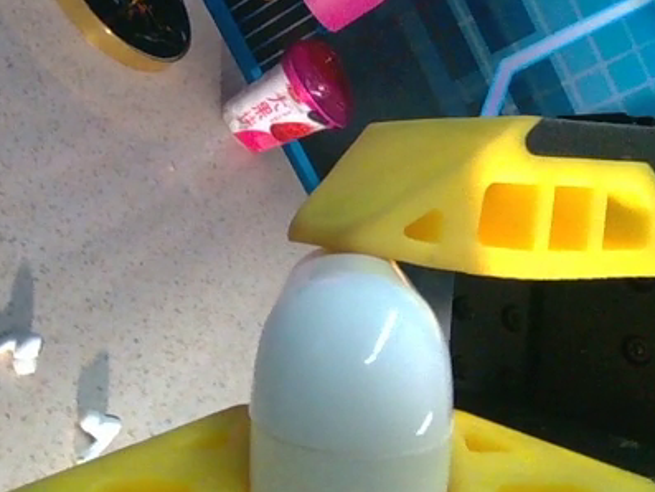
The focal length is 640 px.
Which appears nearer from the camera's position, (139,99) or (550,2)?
(139,99)

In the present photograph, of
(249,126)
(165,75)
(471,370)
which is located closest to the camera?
(471,370)

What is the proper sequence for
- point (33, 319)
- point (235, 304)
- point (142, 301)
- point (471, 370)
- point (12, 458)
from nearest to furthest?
point (471, 370) < point (12, 458) < point (33, 319) < point (142, 301) < point (235, 304)

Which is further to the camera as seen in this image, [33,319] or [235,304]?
[235,304]

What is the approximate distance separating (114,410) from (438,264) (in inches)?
13.99

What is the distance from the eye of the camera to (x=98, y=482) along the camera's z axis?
0.07 metres

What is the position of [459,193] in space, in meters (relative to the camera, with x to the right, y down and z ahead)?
(0.019, -0.008, 0.092)

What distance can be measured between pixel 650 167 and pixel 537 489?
6.4 cm

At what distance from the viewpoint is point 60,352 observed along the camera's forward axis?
0.38 m

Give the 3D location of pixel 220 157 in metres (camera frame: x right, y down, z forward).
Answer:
(-0.101, -0.084, 0.607)

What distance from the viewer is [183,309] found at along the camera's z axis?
48.6 centimetres

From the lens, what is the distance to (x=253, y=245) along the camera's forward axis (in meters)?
0.60

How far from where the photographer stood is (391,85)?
0.73 m

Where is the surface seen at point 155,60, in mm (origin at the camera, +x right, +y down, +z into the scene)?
(-147, -159, 542)

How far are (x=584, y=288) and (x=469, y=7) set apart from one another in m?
0.60

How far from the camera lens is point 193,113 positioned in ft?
1.96

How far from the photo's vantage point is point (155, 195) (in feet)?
1.67

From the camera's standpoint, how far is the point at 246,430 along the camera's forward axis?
79 millimetres

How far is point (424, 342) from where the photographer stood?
6.7cm

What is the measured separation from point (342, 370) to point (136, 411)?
385 mm

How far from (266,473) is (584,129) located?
0.237 feet

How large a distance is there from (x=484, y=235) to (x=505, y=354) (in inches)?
2.60

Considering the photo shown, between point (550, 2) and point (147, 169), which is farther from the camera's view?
point (550, 2)
